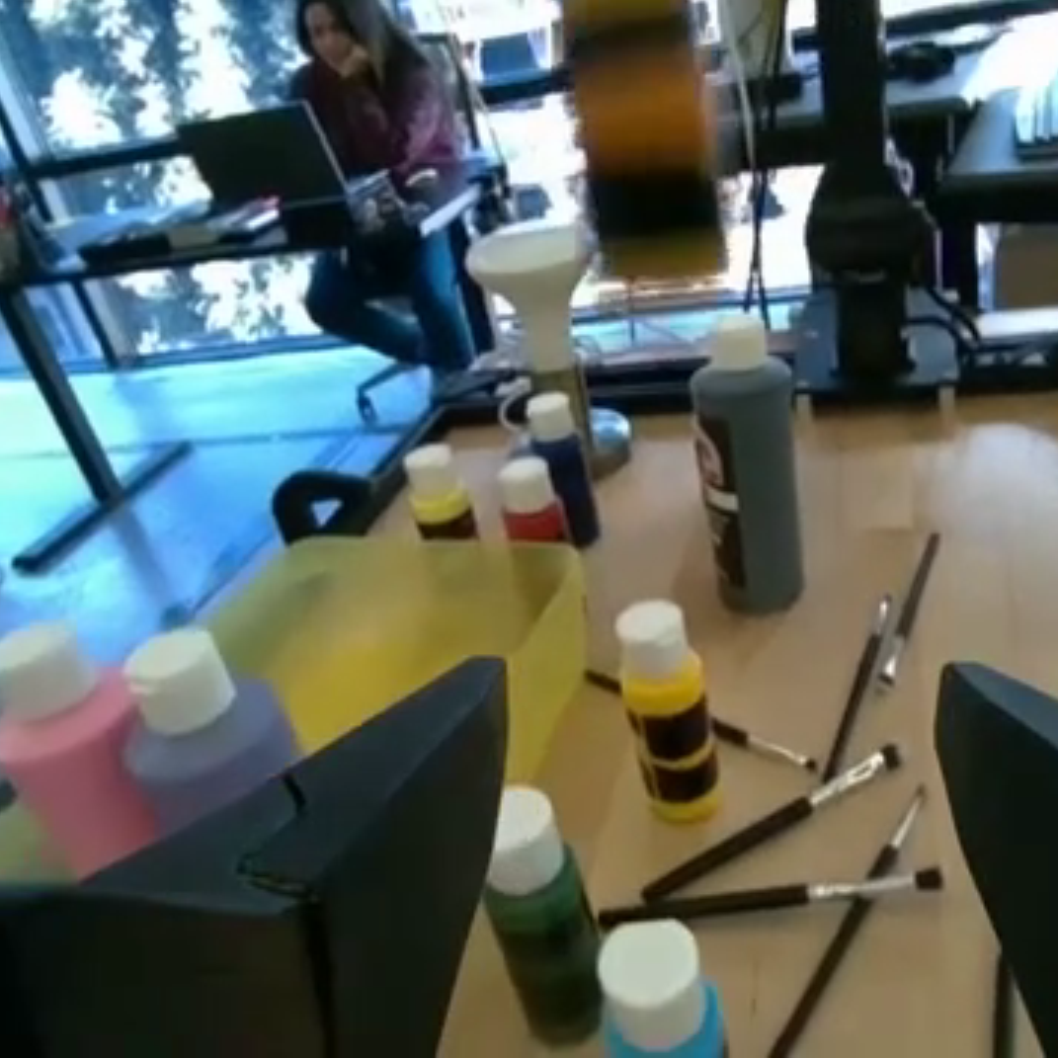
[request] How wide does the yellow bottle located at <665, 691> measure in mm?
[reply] 31 millimeters
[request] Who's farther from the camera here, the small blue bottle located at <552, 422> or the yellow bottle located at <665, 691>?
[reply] the small blue bottle
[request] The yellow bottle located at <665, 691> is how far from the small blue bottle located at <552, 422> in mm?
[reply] 257 millimeters
